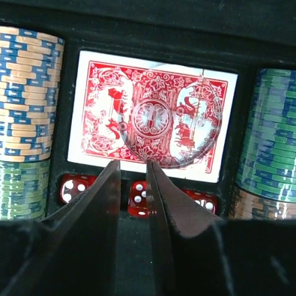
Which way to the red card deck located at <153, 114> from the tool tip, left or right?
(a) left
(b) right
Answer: (b) right
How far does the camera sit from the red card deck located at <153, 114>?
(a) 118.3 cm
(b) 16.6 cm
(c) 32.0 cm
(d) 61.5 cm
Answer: (b) 16.6 cm
